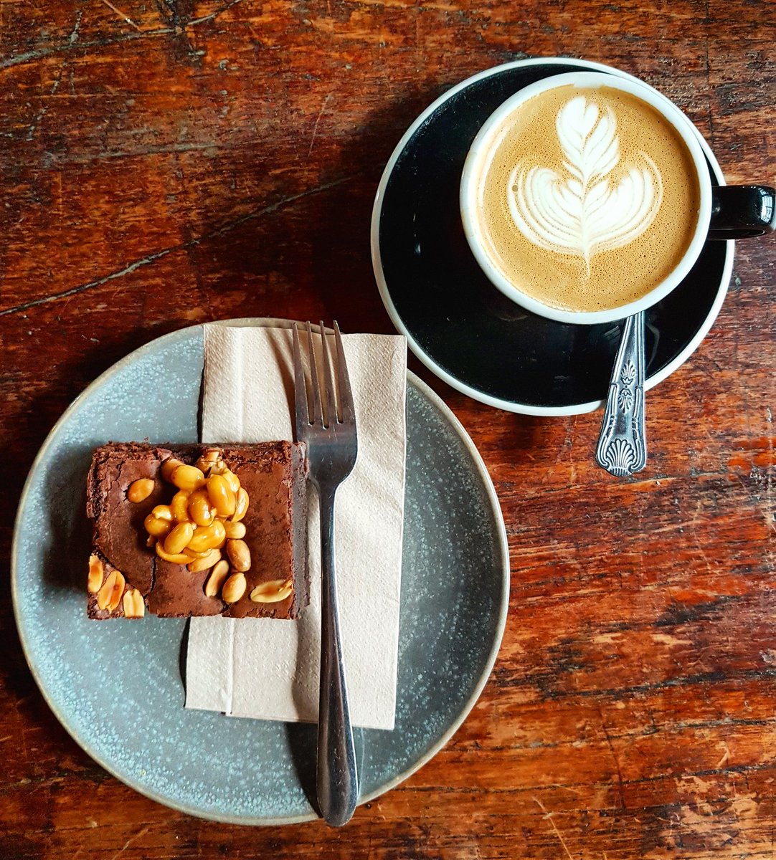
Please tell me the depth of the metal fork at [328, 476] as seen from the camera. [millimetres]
424 millimetres
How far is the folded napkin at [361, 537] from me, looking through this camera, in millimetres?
428 millimetres
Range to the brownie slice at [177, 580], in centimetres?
40.8 centimetres
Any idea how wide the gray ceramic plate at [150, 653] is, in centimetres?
20.3 centimetres
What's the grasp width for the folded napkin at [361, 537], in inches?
3.6 inches
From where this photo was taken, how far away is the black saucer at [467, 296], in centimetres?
42.6 centimetres
